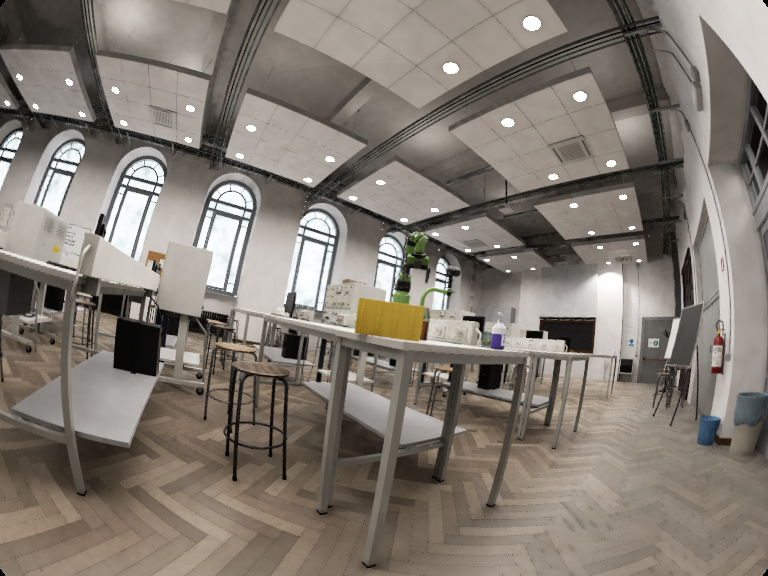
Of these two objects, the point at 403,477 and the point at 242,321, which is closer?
the point at 403,477

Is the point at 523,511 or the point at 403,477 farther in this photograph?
the point at 403,477

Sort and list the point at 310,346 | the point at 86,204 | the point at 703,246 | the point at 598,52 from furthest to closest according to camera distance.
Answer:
the point at 310,346
the point at 86,204
the point at 703,246
the point at 598,52

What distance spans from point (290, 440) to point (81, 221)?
25.025 feet

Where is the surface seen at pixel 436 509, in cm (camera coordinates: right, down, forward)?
(27.5, 115.9, 117.1)

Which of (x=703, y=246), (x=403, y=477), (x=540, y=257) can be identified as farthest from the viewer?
(x=540, y=257)

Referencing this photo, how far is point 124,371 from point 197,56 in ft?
17.934

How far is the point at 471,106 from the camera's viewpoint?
4.406m

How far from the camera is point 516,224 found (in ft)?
29.828

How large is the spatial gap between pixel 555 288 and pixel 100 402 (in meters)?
11.723

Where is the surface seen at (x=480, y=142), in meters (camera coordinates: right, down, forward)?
(1.585, -2.391, 4.113)

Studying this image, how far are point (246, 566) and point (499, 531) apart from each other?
111.1cm

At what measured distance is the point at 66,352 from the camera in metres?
0.537

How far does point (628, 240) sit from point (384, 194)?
697.8cm

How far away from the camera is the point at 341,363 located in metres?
1.138

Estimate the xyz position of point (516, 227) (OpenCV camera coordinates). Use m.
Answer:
(4.726, -2.158, 9.330)

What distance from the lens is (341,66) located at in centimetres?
384.8

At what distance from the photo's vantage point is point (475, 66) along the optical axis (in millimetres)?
2627

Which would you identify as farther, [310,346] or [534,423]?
[310,346]

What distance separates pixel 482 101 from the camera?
420.9 cm

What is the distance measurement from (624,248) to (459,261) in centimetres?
681.1

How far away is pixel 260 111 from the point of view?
3866 mm

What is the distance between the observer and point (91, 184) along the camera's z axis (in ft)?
13.636
